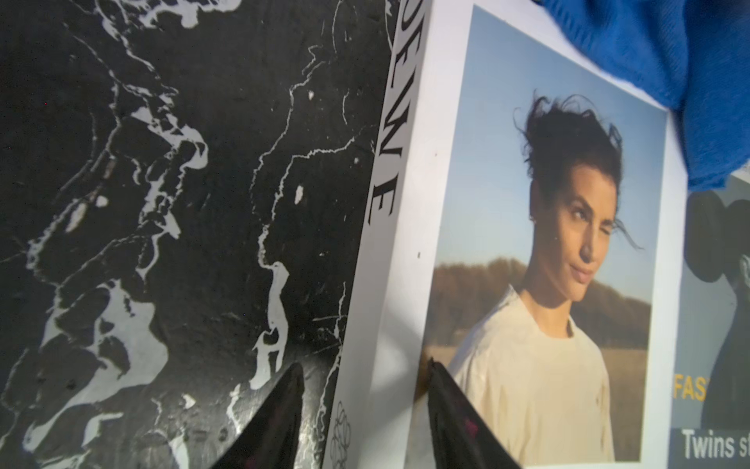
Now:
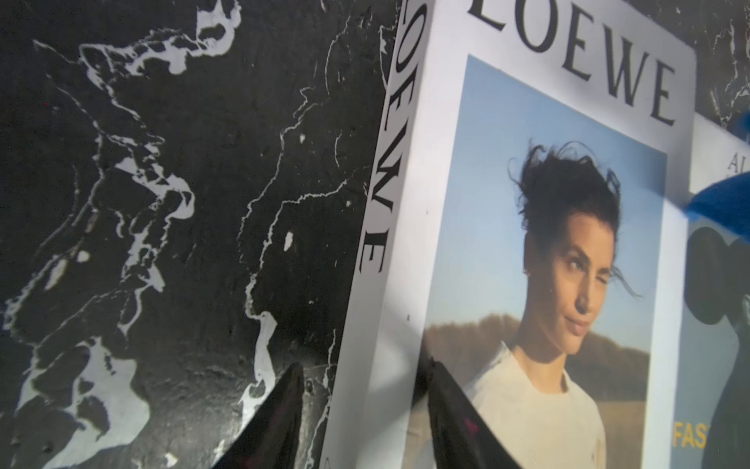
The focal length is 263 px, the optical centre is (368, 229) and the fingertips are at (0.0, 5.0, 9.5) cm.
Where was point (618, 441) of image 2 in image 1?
[621, 387]
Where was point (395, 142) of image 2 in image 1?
[402, 95]
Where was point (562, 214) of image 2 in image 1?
[566, 165]
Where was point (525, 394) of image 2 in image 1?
[532, 336]
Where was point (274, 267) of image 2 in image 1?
[285, 219]
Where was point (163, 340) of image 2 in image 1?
[179, 286]
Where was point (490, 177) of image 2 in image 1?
[496, 124]
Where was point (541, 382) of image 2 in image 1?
[547, 326]
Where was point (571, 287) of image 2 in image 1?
[576, 237]
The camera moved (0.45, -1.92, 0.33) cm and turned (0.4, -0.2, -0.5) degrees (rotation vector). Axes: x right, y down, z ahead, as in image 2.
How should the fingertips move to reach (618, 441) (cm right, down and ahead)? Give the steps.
Match in image 1: (621, 387)
Lens distortion: small
Without the rotation = (621, 387) rotated by (-0.4, 0.2, 0.5) degrees = (622, 392)
Shift in y = 392 - 441 = -49 px
Pixels from centre = 392 - 229 = 163 px
Depth = (focal length · move down - pixels from centre · move ahead) / shift = (263 · (-1.92) - 163 · 0.33) / (-49) = (-504.96 - 53.79) / (-49) = -558.75 / (-49) = 11.4 cm
Right of the camera ≈ 10.9 cm
Down from the camera ≈ 8.7 cm
Offset = (right, down, depth) - fingertips = (10.9, 8.7, 11.4) - (0.0, 5.0, 9.5) = (10.9, 3.7, 1.9) cm
Would the fingertips close on that exact spot? no
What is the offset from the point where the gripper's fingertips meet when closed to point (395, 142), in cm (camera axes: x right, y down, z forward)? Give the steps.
Match in image 1: (402, 95)
Lens distortion: small
Without the rotation = (402, 95) rotated by (-0.4, 0.2, 0.5) degrees = (404, 98)
Shift in y = 98 - 142 = -44 px
Pixels from centre = 98 - 229 = -131 px
Depth = (focal length · move down - pixels from centre · move ahead) / shift = (263 · (-1.92) - (-131) · 0.33) / (-44) = (-504.96 - (-43.23)) / (-44) = -461.73 / (-44) = 10.5 cm
Right of the camera ≈ 1.1 cm
Down from the camera ≈ -3.3 cm
Offset = (right, down, depth) - fingertips = (1.1, -3.3, 10.5) - (0.0, 5.0, 9.5) = (1.1, -8.3, 1.0) cm
Would the fingertips close on that exact spot? no
